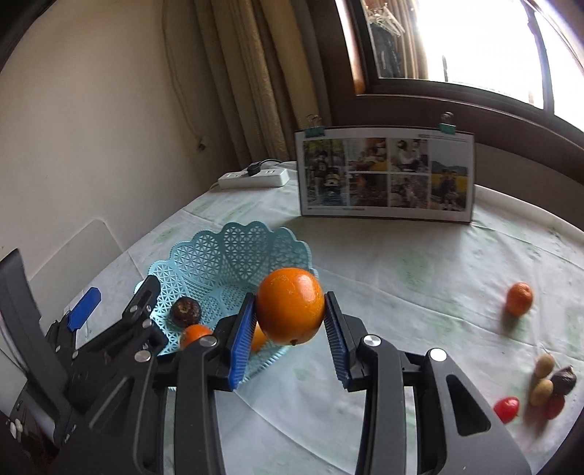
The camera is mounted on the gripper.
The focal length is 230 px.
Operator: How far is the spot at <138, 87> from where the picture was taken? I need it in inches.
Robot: 20.0 inches
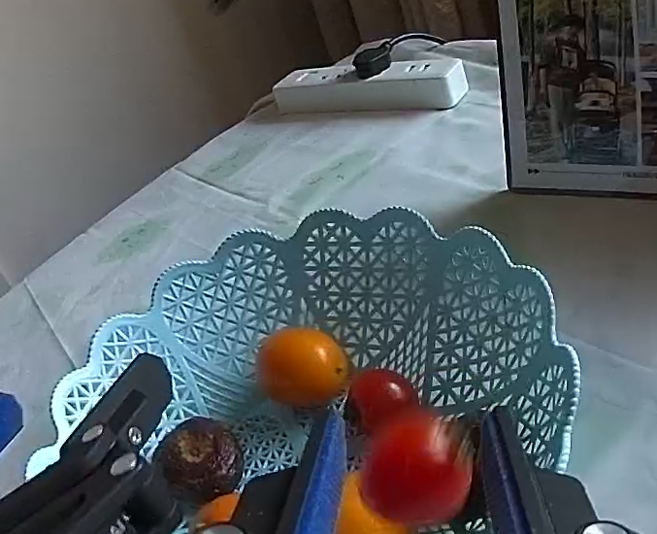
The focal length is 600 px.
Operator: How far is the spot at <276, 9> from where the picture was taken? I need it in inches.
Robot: 34.1 inches
